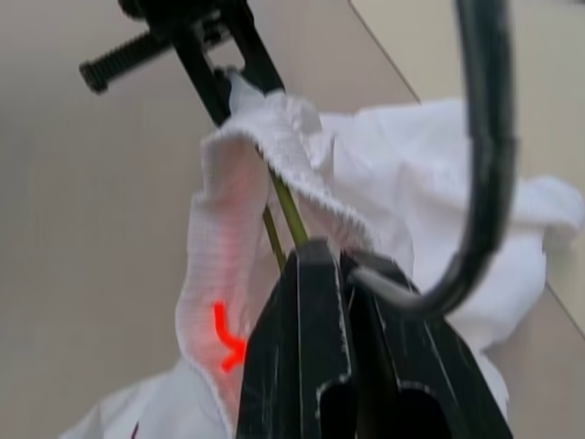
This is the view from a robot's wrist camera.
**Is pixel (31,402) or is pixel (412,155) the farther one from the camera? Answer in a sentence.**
When pixel (31,402) and pixel (412,155) are compared by camera distance, the farther is pixel (412,155).

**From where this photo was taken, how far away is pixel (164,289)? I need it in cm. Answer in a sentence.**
The distance from the camera to pixel (164,289) is 28.8 cm.

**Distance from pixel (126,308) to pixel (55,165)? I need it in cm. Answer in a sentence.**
The distance separating pixel (55,165) and pixel (126,308) is roughly 11.4 cm.

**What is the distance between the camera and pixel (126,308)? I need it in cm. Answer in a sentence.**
The distance between the camera and pixel (126,308) comes out to 28.2 cm.

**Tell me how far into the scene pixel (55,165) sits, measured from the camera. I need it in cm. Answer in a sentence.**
Relative to the camera, pixel (55,165) sits at a depth of 31.8 cm.

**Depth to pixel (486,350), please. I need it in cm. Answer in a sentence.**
From the lens, pixel (486,350) is about 30.9 cm away.

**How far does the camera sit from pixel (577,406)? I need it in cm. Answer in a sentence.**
The camera is separated from pixel (577,406) by 30.4 cm.

